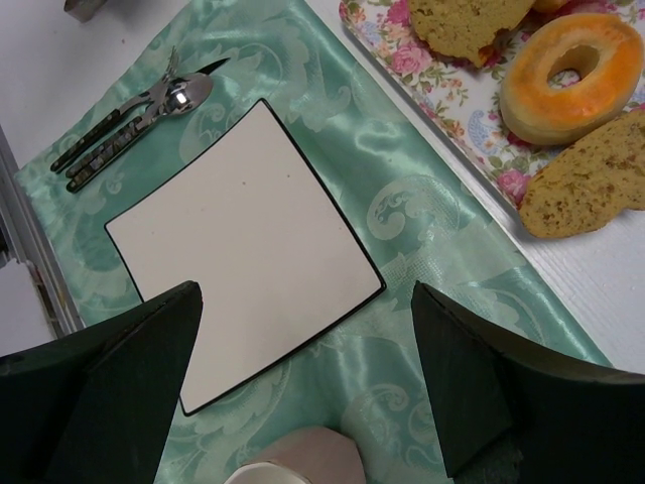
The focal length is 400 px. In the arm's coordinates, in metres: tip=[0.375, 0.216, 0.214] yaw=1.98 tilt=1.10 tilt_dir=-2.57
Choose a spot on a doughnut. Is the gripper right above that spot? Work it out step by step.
Doughnut: pixel (592, 44)
Going straight down, the gripper lands at: (381, 308)
Gap right in the image ≈ 0.159 m
Gap up in the image ≈ 0.184 m
Image right, in the arm's axes = (cos(yaw), sin(yaw)) = (cos(1.98), sin(1.98)) = (-0.398, 0.917)
Image up, in the arm's axes = (-sin(yaw), cos(yaw)) = (-0.917, -0.398)
Move = gap right × image right + gap up × image up = 0.159 × (-0.398, 0.917) + 0.184 × (-0.917, -0.398) = (-0.232, 0.073) m
Goal = tip + move = (0.375, 0.216) + (-0.232, 0.073) = (0.143, 0.289) m
Length of the move = √((-0.232)² + 0.073²) = 0.243 m
Lined up (within 0.02 m)? 0.243 ≥ 0.02, so no
